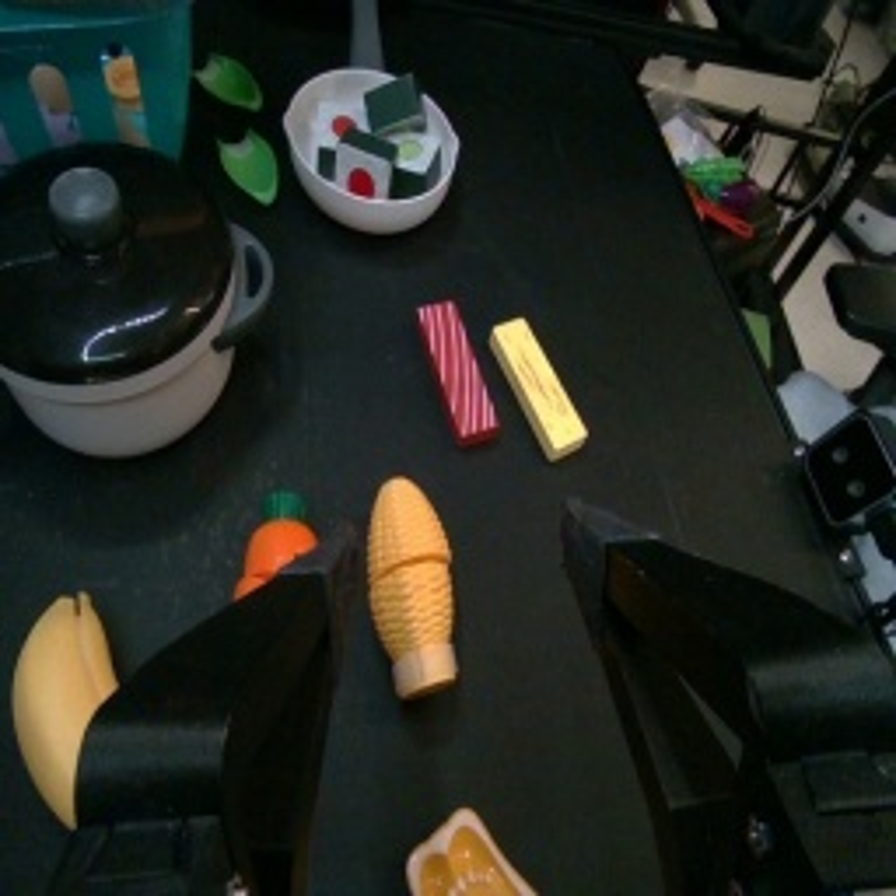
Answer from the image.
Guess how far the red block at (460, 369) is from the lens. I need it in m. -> 0.323 metres from the camera.
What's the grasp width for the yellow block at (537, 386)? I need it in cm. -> 2.9 centimetres or so.
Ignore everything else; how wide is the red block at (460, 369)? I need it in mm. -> That'd be about 27 millimetres.
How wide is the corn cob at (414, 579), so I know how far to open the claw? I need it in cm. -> Just about 3.7 centimetres.
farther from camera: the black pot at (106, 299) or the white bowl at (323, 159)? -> The white bowl is more distant.
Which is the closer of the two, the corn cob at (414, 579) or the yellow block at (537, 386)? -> That would be the corn cob.
